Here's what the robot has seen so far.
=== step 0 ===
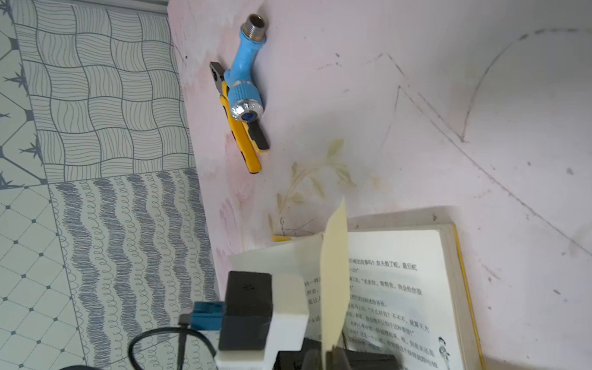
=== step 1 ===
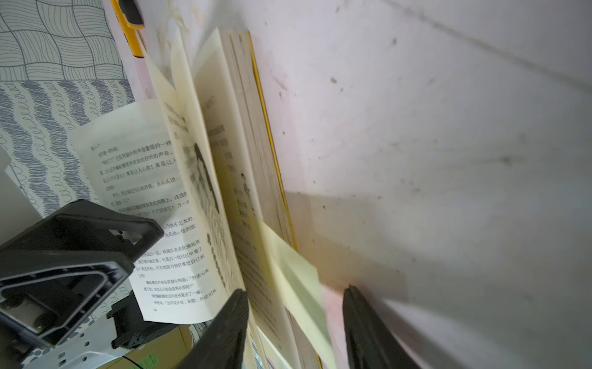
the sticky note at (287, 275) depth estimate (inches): 4.0
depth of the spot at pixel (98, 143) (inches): 7.7
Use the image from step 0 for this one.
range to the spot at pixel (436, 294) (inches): 6.8
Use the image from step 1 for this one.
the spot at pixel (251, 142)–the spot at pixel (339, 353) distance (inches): 5.0
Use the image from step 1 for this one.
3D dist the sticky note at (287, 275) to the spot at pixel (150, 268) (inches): 7.4
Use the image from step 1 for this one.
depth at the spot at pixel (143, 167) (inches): 7.6
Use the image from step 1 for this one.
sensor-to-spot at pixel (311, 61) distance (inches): 3.1
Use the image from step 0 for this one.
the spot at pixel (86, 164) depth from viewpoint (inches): 24.3
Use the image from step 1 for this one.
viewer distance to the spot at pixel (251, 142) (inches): 4.2
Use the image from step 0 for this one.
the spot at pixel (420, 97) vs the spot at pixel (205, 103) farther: spot at pixel (205, 103)
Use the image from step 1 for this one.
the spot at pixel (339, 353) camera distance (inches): 4.9
